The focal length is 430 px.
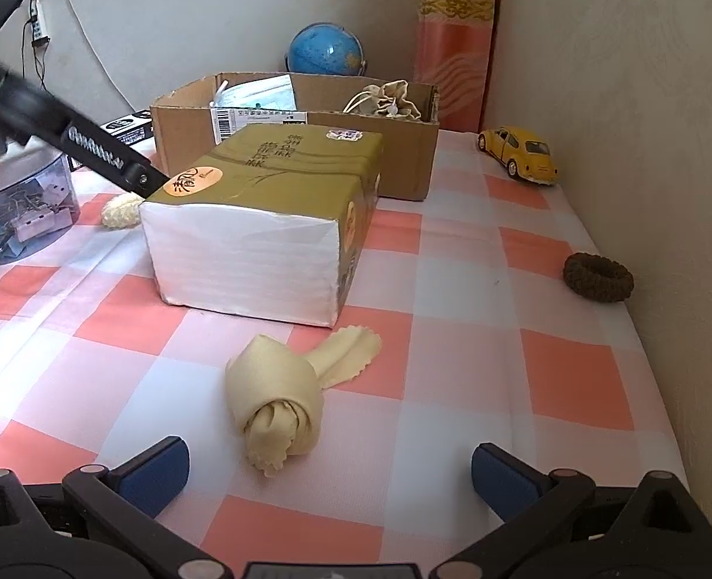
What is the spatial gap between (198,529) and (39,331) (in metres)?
0.152

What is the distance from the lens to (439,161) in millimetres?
409

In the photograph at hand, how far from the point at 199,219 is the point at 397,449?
0.411 ft

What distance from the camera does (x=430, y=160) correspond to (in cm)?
30.6

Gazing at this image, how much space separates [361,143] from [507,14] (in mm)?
668

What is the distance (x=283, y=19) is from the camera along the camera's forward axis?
1.123 metres

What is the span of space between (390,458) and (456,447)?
0.026 meters

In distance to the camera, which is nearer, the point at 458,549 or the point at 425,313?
the point at 458,549

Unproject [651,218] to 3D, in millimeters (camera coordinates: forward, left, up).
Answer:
(233, -189, 51)

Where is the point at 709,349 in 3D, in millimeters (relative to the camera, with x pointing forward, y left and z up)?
(161, -173, -22)

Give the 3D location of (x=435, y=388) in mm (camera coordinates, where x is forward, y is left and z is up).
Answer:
(179, -34, -41)

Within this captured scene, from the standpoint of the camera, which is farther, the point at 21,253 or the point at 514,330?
the point at 21,253

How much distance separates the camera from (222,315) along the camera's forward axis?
0.691 ft

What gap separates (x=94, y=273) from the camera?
0.238 metres

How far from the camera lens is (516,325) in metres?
0.217

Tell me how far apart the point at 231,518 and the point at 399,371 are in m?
0.094

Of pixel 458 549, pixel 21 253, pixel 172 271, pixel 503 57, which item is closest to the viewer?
pixel 458 549

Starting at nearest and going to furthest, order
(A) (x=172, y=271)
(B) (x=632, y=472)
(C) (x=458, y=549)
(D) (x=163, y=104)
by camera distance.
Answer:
(C) (x=458, y=549) → (B) (x=632, y=472) → (A) (x=172, y=271) → (D) (x=163, y=104)

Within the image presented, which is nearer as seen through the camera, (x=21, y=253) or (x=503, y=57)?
(x=21, y=253)

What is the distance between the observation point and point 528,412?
171 mm

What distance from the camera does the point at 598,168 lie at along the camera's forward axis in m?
0.318

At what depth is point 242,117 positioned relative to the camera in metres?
0.304

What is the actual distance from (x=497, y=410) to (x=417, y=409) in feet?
0.113
